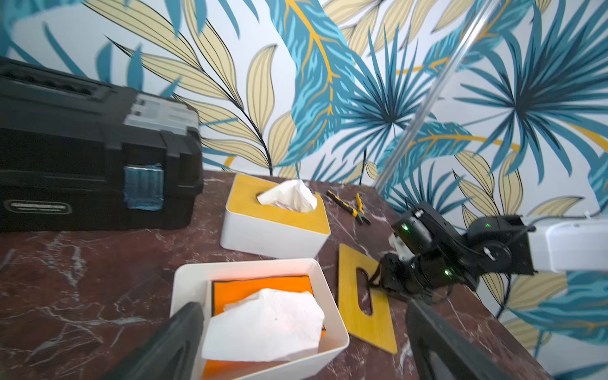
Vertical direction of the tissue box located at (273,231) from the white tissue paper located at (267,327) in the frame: up
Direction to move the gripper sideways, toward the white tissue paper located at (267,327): left.
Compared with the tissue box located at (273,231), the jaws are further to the right in the image.
